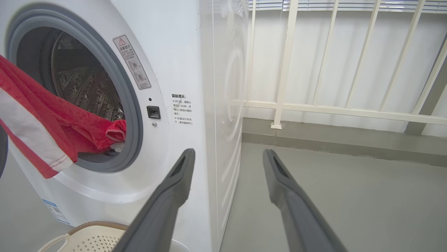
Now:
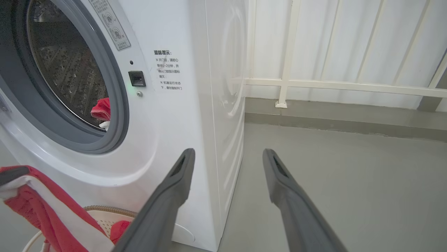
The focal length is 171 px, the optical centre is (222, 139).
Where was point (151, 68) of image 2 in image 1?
[167, 107]
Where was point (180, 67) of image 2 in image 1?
[192, 107]
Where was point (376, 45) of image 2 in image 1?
[363, 74]
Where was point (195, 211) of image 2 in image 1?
[195, 228]
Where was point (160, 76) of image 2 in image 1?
[174, 113]
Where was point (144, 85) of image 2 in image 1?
[159, 117]
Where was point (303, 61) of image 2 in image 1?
[297, 87]
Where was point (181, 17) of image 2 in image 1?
[196, 72]
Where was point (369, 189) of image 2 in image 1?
[359, 210]
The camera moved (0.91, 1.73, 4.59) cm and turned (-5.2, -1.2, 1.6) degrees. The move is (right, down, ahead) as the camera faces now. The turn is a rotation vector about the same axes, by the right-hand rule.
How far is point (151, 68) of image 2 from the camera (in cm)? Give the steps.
In image 1: (167, 107)
Lens distortion: small
Corrected for the turn = (167, 107) rotated by (5.2, 1.2, -1.6) degrees = (169, 92)
Parallax in y = 92 - 68 = 24 px
Pixels from centre = 92 - 139 = -47 px
Depth = (focal length · move down - pixels from centre · move ahead) / parallax = (171 · 1.73 - (-47) · 4.59) / 24 = (295.83 - (-215.73)) / 24 = 511.56 / 24 = 21.3 cm
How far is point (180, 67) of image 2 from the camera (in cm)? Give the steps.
In image 1: (192, 107)
Lens distortion: small
Corrected for the turn = (192, 107) rotated by (5.2, 1.2, -1.6) degrees = (194, 92)
Parallax in y = 92 - 67 = 25 px
Pixels from centre = 92 - 139 = -47 px
Depth = (focal length · move down - pixels from centre · move ahead) / parallax = (171 · 1.73 - (-47) · 4.59) / 25 = (295.83 - (-215.73)) / 25 = 511.56 / 25 = 20.5 cm
